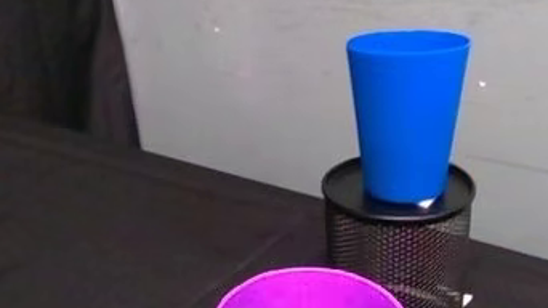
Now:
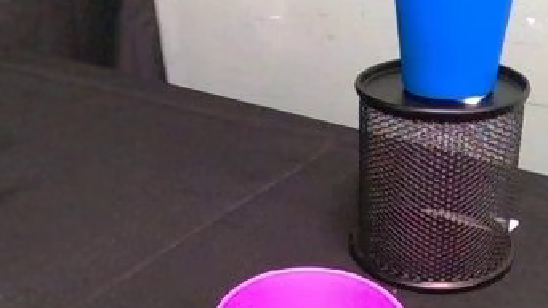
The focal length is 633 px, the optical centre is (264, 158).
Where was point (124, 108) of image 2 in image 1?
[101, 178]
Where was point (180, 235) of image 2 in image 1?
out of view
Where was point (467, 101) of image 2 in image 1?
[420, 204]
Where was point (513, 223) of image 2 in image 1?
[467, 298]
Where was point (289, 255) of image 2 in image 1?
out of view
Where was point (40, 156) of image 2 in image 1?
[24, 233]
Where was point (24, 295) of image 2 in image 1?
out of view
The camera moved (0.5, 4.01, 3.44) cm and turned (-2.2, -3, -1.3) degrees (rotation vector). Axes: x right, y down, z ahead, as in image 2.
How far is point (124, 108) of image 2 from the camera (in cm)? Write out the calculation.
In image 1: (101, 178)
Lens distortion: small
Without the rotation = (101, 178) rotated by (2.2, 3, 1.3) degrees = (136, 150)
Parallax in y = 150 − 108 = 42 px
Pixels from centre = 150 − 158 = -8 px
Depth = (focal length × move down − pixels from centre × move ahead) ÷ parallax = (633 × 4.01 − (-8) × 3.44) ÷ 42 = (2538.33 − (-27.52)) ÷ 42 = 2565.85 ÷ 42 = 61.1 cm
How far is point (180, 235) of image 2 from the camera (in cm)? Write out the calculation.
In image 1: out of view, so can't triangulate
Depth ≈ 38.2 cm
